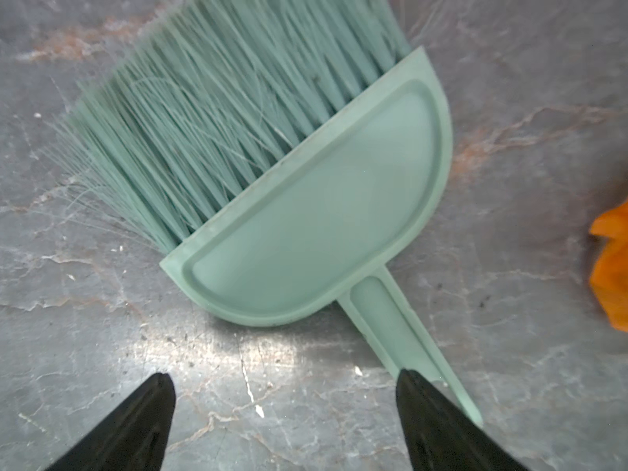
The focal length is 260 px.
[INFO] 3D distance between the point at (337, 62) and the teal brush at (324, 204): 2 in.
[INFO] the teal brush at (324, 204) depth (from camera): 4 in.
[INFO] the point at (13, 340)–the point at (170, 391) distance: 4 in.
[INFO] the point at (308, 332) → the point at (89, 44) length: 6 in.
